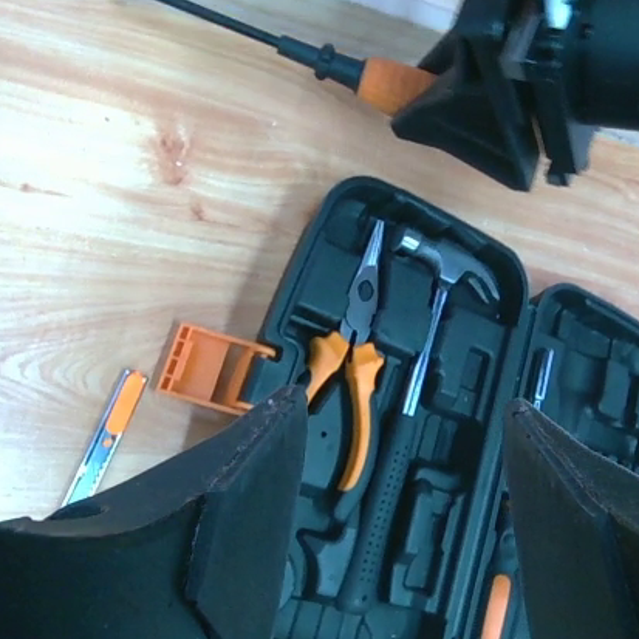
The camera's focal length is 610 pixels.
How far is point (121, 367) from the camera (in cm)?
28.5
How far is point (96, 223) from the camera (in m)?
0.28
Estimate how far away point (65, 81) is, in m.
0.28
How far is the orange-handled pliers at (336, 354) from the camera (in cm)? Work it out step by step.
Physical size ≈ 3.8 cm
Edge pixels: (310, 353), (381, 356)
Size in pixels = √((381 - 310)² + (356 - 353)²) = 71 px
Depth = focal length × physical size / size in pixels = 610 × 3.8 / 71 = 32.6 cm
